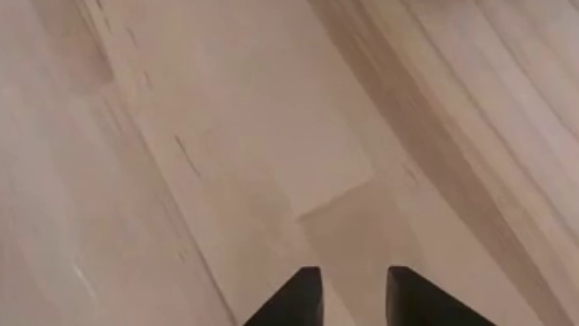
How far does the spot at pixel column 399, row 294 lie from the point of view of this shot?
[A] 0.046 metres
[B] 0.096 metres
[B]

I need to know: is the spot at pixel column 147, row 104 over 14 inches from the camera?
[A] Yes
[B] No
[B]

